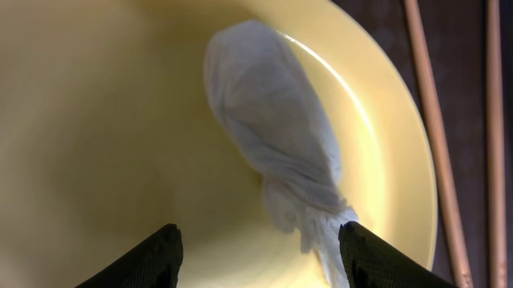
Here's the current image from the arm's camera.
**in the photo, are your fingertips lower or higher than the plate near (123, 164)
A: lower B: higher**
A

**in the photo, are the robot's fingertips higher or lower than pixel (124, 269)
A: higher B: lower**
A

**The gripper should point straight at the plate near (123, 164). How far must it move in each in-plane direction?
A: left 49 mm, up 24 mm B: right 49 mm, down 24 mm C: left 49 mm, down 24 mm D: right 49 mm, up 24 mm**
A

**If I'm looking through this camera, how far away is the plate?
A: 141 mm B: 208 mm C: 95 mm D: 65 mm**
C

